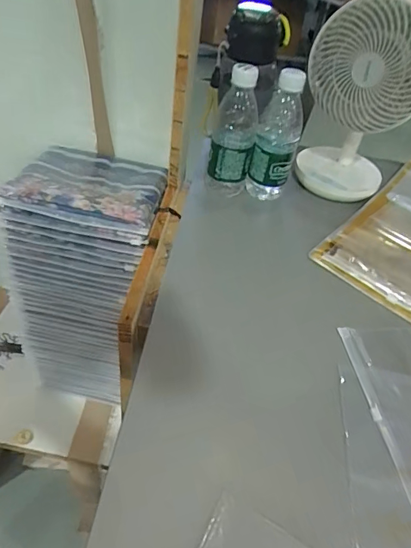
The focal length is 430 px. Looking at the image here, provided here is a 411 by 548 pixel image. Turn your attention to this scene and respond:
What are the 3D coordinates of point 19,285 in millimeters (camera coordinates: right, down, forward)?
(-263, 16, 602)

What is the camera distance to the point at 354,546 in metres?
0.321

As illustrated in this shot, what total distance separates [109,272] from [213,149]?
0.748 ft

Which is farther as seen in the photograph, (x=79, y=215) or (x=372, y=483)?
(x=79, y=215)

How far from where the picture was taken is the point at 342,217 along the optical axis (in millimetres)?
620

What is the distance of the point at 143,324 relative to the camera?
46.4 centimetres

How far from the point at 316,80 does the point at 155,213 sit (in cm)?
28.7

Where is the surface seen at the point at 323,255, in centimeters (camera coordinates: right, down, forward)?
(15.4, -2.4, 55.7)

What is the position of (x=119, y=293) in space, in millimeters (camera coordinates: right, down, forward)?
(-117, 26, 586)

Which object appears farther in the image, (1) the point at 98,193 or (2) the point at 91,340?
(2) the point at 91,340

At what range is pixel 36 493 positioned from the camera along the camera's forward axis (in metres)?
0.931

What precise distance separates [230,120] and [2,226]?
0.332 metres

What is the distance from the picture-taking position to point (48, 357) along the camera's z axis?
71.2cm

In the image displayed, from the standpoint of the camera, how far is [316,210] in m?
0.630

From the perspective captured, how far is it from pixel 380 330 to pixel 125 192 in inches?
14.19

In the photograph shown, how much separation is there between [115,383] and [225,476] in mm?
413

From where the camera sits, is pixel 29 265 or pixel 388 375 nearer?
pixel 388 375

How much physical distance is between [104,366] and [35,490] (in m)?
0.441

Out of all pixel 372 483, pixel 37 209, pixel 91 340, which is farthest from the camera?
pixel 91 340

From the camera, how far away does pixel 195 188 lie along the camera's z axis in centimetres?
65.5

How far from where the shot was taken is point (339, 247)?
56.0 cm

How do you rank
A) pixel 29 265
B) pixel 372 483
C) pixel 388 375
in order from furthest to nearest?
pixel 29 265, pixel 388 375, pixel 372 483

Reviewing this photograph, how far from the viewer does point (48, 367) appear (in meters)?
0.732
